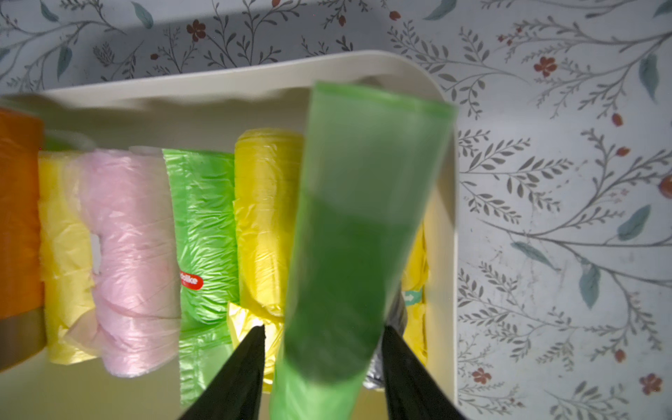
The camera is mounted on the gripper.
Q: What's the additional depth of the surface at (575, 271) compared with the surface at (122, 372)? Measure in millimeters.
A: roughly 43 millimeters
Q: How far does the surface at (445, 378) lie from the point of view of this shot? Measure in millimeters.
A: roughly 151 millimeters
Q: How much distance separates the camera from the surface at (443, 55)? Measure in millimeters.
A: roughly 192 millimeters
Q: i need the depth for the surface at (452, 101)
Measure in millimeters.
A: roughly 194 millimeters
